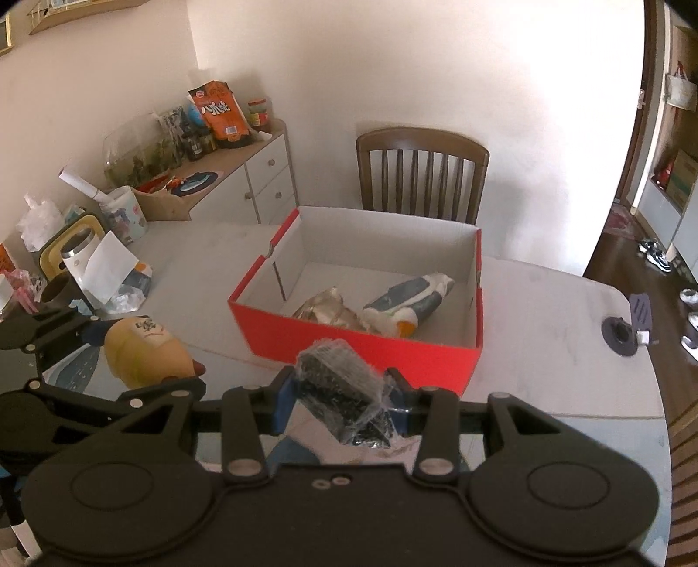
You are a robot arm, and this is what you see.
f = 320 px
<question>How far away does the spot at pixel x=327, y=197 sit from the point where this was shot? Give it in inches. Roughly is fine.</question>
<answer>The estimated depth of the spot at pixel x=327, y=197 from the camera is 52 inches.</answer>
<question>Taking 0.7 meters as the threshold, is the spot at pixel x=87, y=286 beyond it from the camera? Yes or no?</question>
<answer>No</answer>
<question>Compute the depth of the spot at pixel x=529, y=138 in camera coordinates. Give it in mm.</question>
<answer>Along the camera's viewing axis, the spot at pixel x=529, y=138 is 872 millimeters out.</answer>
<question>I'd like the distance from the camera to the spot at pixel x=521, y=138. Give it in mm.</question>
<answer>The distance from the camera to the spot at pixel x=521, y=138 is 887 millimeters.</answer>
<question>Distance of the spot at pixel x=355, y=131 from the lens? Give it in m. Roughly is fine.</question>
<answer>From where the picture was taken, the spot at pixel x=355, y=131 is about 1.07 meters away.</answer>
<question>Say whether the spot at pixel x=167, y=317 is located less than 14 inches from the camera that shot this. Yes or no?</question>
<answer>No</answer>
